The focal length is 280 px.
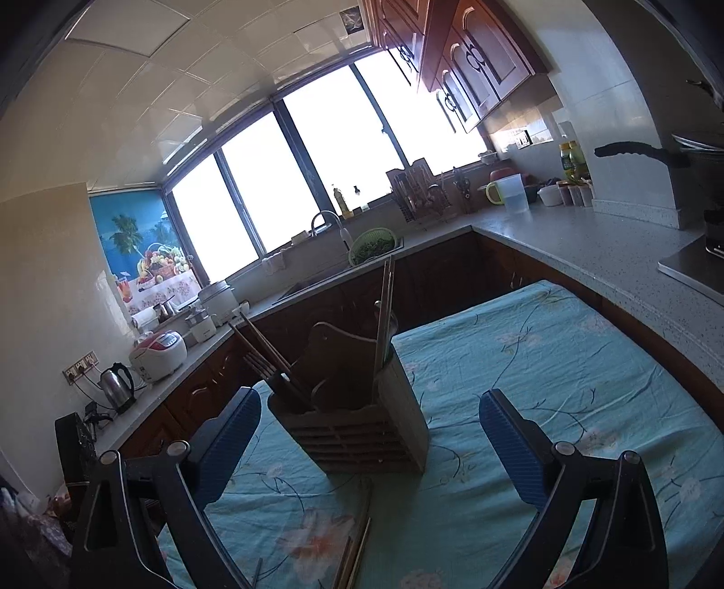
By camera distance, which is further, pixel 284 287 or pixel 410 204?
pixel 284 287

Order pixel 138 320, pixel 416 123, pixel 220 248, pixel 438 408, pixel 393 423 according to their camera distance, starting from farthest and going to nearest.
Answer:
pixel 220 248, pixel 416 123, pixel 138 320, pixel 438 408, pixel 393 423

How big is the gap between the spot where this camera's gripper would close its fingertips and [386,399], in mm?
120

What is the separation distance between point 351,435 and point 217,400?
122.8 centimetres

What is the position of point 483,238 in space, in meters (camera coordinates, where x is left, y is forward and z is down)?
(-0.487, 1.068, -0.303)

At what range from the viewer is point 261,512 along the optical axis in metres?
0.29

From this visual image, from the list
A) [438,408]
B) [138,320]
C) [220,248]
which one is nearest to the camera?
[438,408]

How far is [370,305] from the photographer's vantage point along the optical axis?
54.84 inches

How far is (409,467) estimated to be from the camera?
0.890ft

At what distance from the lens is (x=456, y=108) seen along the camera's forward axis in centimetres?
120.1

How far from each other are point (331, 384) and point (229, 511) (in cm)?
27.9

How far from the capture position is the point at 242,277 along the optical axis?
2017 millimetres

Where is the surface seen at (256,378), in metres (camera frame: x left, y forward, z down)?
(0.663, 1.543, 0.406)

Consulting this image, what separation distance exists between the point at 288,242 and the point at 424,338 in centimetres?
174.4

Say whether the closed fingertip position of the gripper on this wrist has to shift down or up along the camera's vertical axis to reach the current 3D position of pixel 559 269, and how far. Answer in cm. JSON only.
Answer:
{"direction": "up", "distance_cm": 12.1}

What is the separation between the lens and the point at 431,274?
4.284 ft

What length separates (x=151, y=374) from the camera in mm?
1055

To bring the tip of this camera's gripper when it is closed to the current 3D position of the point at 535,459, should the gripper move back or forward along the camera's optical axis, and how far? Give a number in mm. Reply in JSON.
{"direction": "back", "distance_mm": 68}

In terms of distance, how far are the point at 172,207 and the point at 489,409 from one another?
9.241 feet

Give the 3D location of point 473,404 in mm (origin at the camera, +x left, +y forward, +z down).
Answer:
(-139, 332, 123)

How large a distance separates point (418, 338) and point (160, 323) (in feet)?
5.92

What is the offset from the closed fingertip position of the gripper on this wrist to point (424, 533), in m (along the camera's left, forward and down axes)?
(-0.053, 0.069, 0.176)

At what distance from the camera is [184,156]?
1.80 m

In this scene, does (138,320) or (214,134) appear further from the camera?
(214,134)

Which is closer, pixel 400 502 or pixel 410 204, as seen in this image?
pixel 400 502

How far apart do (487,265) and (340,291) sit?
0.72 m

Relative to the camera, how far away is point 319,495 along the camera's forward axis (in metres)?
0.29
